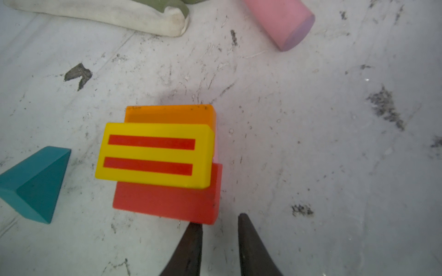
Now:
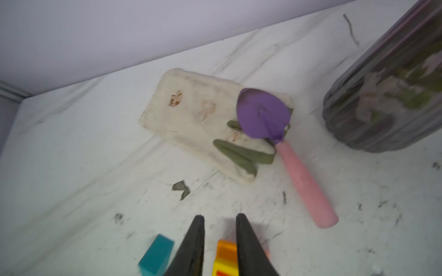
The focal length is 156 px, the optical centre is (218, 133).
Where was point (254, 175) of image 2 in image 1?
[183, 11]
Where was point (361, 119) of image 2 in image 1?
out of view
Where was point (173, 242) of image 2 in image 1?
[68, 150]
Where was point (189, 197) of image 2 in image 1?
[92, 82]
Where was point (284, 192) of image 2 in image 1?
[232, 30]
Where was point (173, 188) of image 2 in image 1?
[66, 78]
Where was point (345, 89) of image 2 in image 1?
out of view
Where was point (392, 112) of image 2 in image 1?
out of view
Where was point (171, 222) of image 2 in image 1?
[66, 125]
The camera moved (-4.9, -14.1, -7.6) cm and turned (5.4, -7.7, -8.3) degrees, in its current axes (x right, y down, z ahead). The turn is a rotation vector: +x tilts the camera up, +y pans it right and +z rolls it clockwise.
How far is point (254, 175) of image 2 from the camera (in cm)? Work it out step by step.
Match in image 1: (183, 11)
Lens distortion: small, but non-square pixels can throw off triangulation
Estimated depth ≈ 21.7 cm
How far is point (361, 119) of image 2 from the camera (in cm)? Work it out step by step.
Match in image 1: out of view, so can't triangulate
Estimated depth ≈ 16.1 cm
